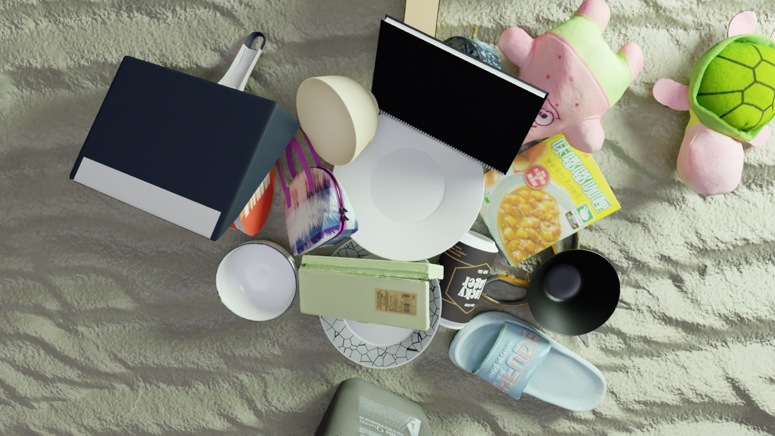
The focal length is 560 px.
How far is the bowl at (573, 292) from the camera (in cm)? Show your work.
Edge pixels: (527, 292), (620, 292)
Physical size ≈ 12.9 cm
Size in the image = 620 − 527 = 93 px
Distance from the camera = focal length × physical size / size in the image = 560 × 12.9 / 93 = 77.7 cm
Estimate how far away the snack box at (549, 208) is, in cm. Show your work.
Edge pixels: (486, 226), (597, 165)
Physical size ≈ 17.4 cm
Size in the image = √((597 − 486)² + (226 − 165)²) = 127 px
Distance from the camera = focal length × physical size / size in the image = 560 × 17.4 / 127 = 76.7 cm
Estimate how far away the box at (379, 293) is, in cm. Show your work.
Edge pixels: (298, 270), (442, 278)
Physical size ≈ 19.4 cm
Size in the image = √((442 − 298)² + (278 − 270)²) = 144 px
Distance from the camera = focal length × physical size / size in the image = 560 × 19.4 / 144 = 75.4 cm
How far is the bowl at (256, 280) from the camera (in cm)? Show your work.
Edge pixels: (215, 280), (297, 280)
Physical size ≈ 11.6 cm
Size in the image = 297 − 215 = 82 px
Distance from the camera = focal length × physical size / size in the image = 560 × 11.6 / 82 = 79.2 cm
